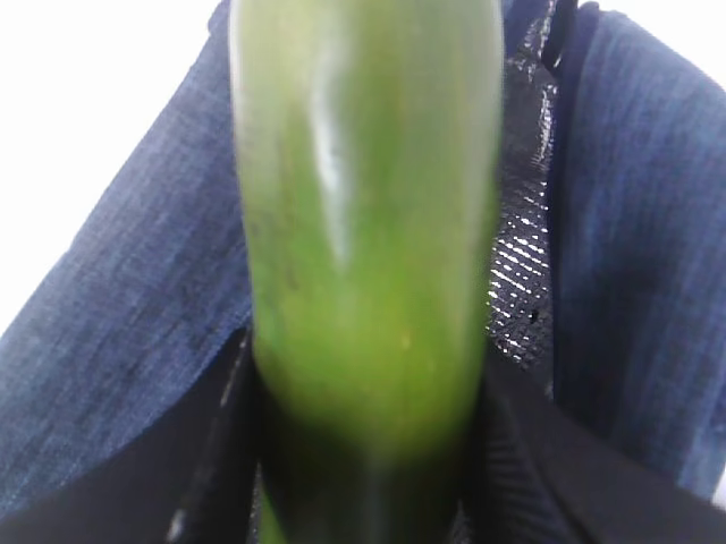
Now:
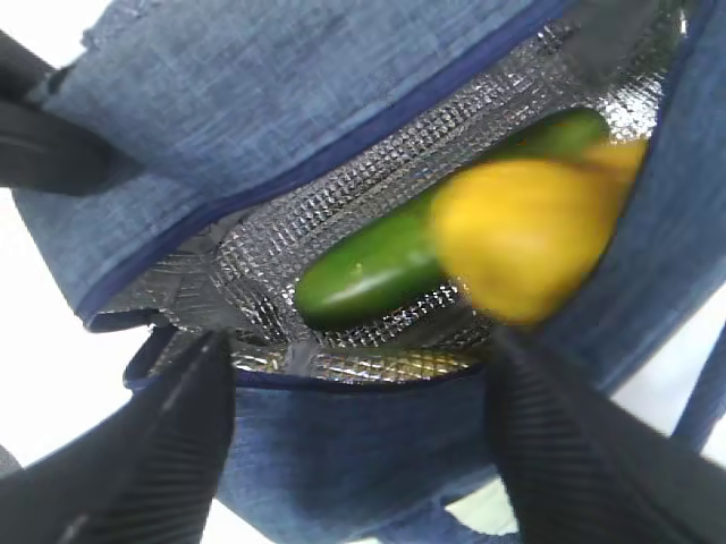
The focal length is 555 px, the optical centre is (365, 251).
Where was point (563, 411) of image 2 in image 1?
on the gripper
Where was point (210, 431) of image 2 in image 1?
on the gripper
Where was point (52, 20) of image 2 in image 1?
[27, 279]
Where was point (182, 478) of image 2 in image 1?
on the gripper
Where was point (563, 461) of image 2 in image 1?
on the gripper
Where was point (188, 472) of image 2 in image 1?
on the gripper
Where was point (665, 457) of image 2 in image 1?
on the gripper
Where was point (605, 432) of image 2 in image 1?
on the gripper
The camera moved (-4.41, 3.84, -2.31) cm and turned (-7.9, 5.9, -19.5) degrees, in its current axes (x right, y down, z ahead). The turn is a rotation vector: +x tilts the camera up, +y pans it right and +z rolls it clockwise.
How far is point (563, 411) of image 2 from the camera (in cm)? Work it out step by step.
In image 1: it moves with the camera, so can't triangulate
Depth ≈ 8.5 cm
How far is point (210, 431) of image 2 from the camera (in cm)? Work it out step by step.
In image 1: it moves with the camera, so can't triangulate
Depth ≈ 10.2 cm
